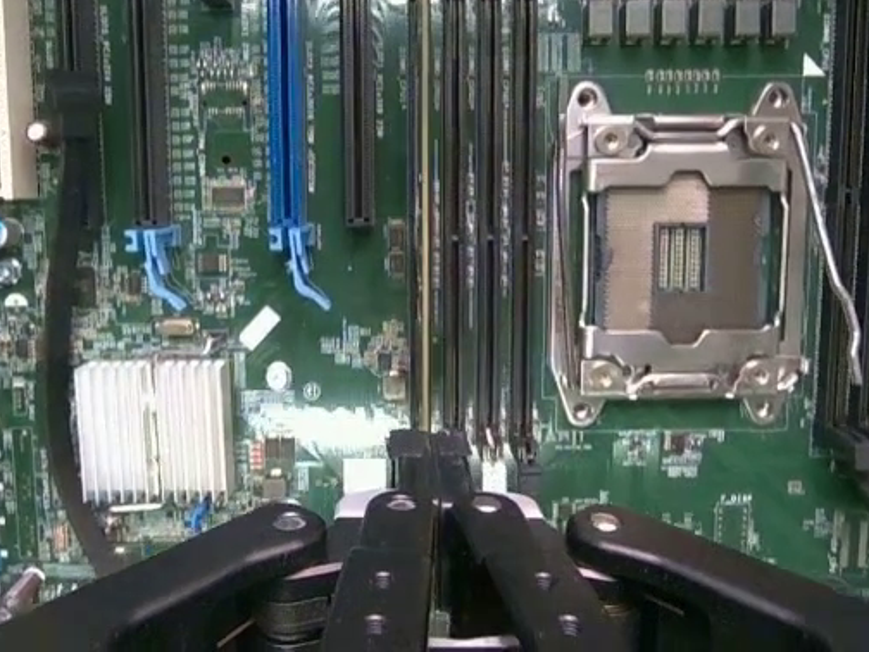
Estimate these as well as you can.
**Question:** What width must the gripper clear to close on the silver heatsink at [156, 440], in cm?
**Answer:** 4.6 centimeters.

